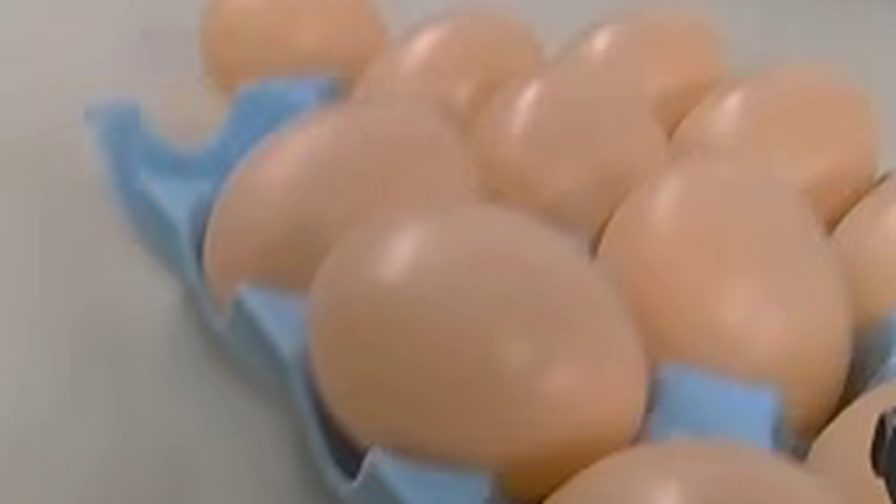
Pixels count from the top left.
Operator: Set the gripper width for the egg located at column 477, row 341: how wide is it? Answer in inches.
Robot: Maybe 2.0 inches.
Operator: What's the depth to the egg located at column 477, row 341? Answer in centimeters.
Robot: 19.2 centimeters, roughly.
